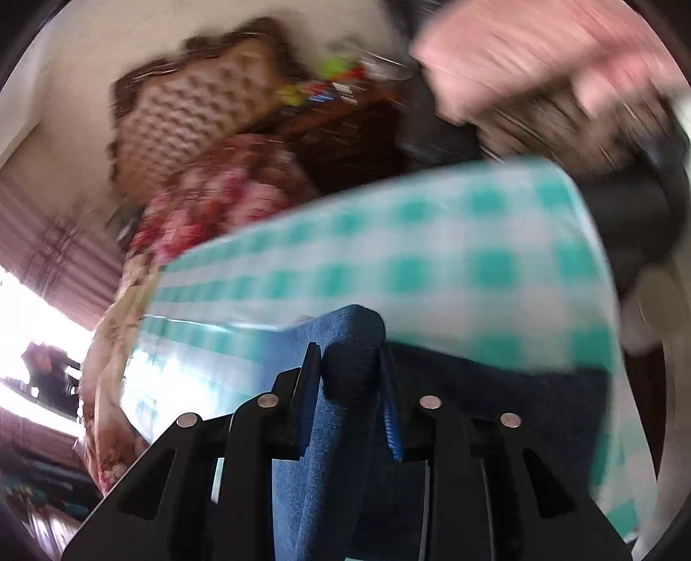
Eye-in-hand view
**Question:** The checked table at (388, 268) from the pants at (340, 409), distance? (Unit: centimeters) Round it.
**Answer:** 29 cm

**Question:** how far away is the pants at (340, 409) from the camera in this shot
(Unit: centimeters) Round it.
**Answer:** 10 cm

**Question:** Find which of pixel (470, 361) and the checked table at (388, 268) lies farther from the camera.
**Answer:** the checked table at (388, 268)

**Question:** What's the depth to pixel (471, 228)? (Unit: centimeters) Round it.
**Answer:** 33 cm

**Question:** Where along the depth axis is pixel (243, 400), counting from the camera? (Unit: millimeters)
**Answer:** 377 mm

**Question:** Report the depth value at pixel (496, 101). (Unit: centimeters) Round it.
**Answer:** 37 cm

